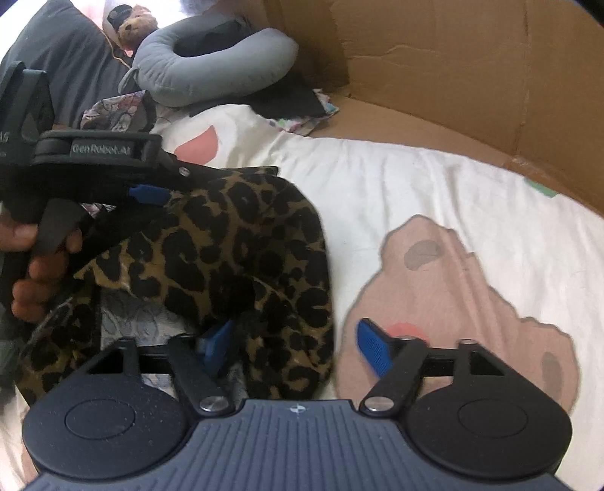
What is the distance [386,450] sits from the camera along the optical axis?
0.136 feet

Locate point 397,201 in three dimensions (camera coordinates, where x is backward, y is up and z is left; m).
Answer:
(-0.218, 0.045, -0.081)

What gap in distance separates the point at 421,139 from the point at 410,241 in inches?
6.87

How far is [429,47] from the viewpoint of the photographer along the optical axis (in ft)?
0.781

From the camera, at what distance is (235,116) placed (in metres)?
0.308

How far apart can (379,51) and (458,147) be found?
0.175 meters

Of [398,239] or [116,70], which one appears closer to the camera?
[398,239]

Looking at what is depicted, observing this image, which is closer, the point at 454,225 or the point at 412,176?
the point at 454,225

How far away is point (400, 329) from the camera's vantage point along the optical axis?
0.530ft

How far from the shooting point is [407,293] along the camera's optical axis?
0.567 feet

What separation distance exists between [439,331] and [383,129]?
270 millimetres

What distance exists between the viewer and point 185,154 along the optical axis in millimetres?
302

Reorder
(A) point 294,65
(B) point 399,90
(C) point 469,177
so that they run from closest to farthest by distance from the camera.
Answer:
(C) point 469,177
(B) point 399,90
(A) point 294,65

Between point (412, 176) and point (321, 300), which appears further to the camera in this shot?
point (412, 176)

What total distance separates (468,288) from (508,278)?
36 millimetres

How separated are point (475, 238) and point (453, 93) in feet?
0.693

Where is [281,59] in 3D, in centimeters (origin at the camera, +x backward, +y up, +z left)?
(-34.0, 29.1, 2.7)

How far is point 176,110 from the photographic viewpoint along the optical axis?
0.350 metres

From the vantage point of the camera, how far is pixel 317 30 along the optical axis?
327mm

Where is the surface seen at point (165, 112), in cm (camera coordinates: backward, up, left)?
(-34.7, 21.7, 20.3)

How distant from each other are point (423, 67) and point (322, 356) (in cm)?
34.7

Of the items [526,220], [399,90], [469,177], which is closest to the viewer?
[526,220]

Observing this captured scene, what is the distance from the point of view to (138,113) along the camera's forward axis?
303mm
